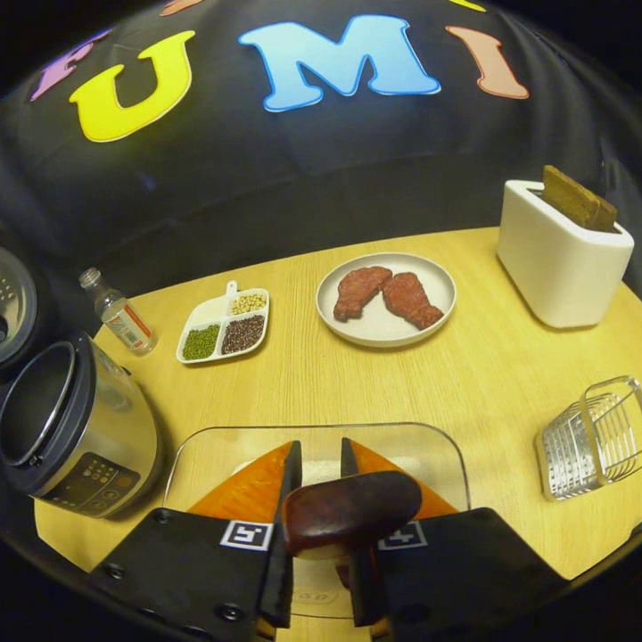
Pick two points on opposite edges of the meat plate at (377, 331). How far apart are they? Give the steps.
Physical size ≈ 19.9 cm
Edges: (316, 300), (455, 300)
Size in pixels = 455 − 316 = 139 px
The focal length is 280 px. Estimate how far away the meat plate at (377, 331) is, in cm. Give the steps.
Depth = focal length × physical size ÷ size in pixels = 280 × 19.9 ÷ 139 = 40.1 cm
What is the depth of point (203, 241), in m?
0.541
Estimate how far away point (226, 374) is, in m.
0.374
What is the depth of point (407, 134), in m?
0.408
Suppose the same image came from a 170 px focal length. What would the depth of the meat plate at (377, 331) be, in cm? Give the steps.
Depth = focal length × physical size ÷ size in pixels = 170 × 19.9 ÷ 139 = 24.3 cm
